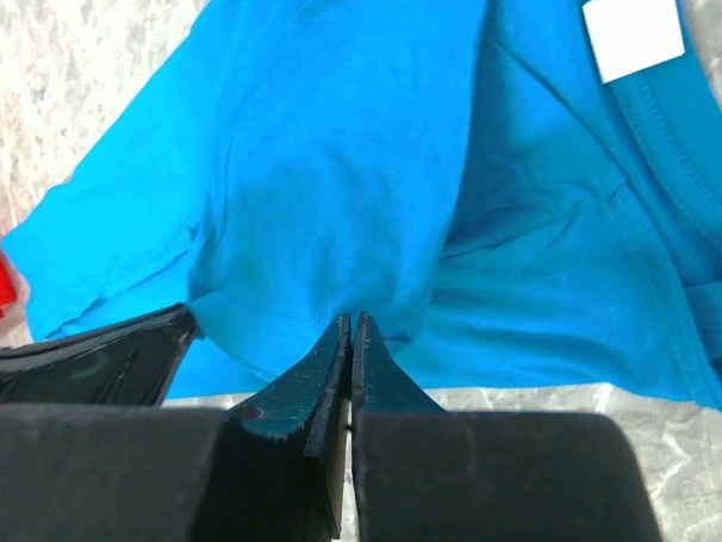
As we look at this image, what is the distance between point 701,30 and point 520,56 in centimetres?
5.3

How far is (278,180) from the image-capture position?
23.6cm

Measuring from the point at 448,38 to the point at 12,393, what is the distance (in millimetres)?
221

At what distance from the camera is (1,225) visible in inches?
21.35

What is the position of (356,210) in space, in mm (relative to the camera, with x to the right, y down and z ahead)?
(-2, -28, 213)

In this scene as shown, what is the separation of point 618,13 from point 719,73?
0.034 meters

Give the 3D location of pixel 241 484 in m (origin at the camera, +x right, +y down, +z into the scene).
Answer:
(-0.010, 0.018, 0.039)

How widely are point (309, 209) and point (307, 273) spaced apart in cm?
3.2

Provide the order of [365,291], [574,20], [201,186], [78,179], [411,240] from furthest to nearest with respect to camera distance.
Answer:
[78,179] → [201,186] → [365,291] → [411,240] → [574,20]

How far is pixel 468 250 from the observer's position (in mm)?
193

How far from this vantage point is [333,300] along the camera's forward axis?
23.1 centimetres

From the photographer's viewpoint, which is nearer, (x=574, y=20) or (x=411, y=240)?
(x=574, y=20)

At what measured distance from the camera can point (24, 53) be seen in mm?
387

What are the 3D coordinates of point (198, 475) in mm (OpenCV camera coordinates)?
(-11, 14, 31)

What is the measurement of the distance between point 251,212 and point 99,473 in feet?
0.745

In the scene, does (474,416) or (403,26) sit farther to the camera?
(403,26)

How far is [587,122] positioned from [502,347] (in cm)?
9.4

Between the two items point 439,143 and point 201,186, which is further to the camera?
point 201,186

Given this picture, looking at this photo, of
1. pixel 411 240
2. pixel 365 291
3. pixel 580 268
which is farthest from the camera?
pixel 365 291

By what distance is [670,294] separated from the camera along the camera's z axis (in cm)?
15.0

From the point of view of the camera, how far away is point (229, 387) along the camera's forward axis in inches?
13.52

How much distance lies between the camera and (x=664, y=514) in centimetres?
18.2

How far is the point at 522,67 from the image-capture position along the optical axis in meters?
0.163
